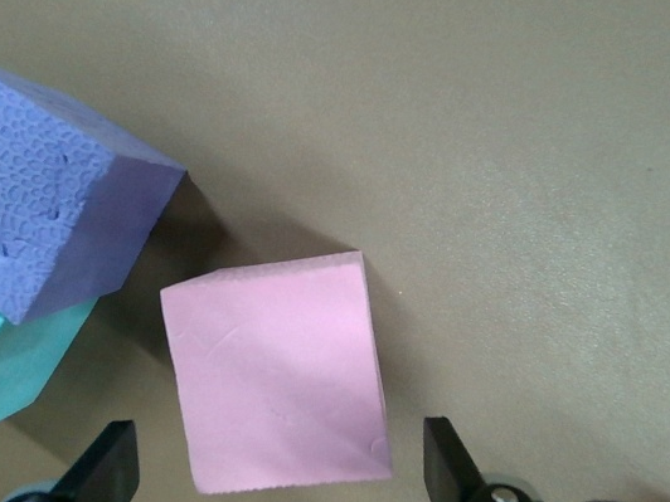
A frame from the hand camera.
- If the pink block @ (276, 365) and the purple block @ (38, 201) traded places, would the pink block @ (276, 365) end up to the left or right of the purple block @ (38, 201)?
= left
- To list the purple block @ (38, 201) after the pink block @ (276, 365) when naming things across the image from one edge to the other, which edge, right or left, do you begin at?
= right
